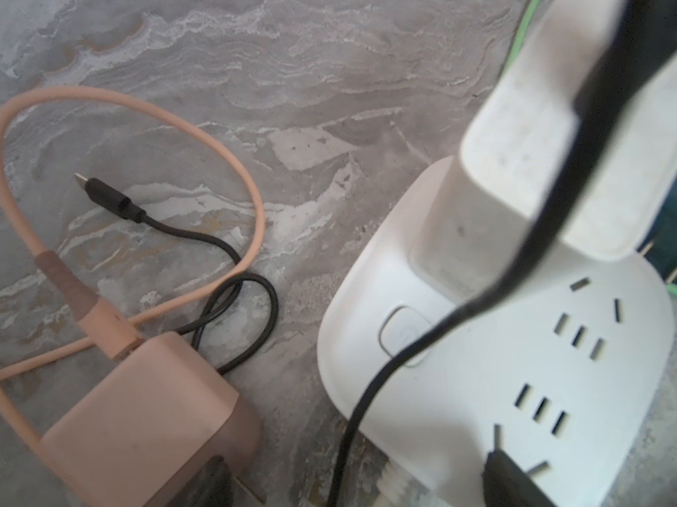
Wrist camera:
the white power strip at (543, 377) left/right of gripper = right
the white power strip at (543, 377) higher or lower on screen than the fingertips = higher
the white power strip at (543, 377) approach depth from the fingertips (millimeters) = 18
